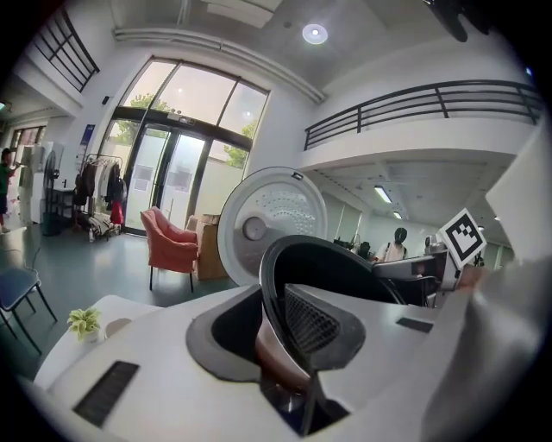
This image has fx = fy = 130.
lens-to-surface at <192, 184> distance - 2.47 m
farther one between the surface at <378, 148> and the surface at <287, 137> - the surface at <287, 137>
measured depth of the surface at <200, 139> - 2.36 m
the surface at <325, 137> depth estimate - 2.59 m
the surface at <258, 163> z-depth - 2.84 m
